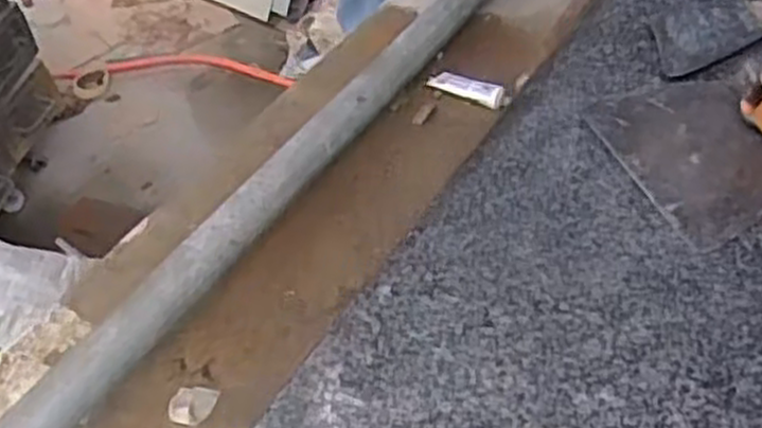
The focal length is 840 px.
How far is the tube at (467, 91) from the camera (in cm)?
101.4
